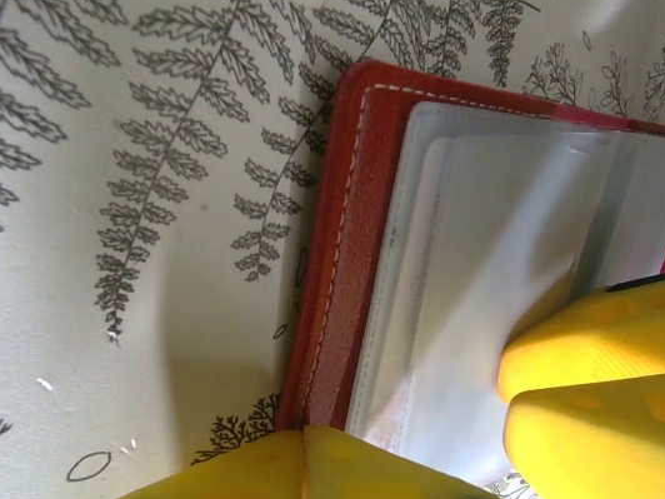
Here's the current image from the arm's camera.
Give the two-axis move, ignoring depth, that centers the gripper on the red card holder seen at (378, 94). A rough figure will do. Spell it out.

Right one centimetre, up six centimetres

Tell me how much farther the gripper must advance to line up with the red card holder. A rough figure will do. Spell it out.

One centimetre

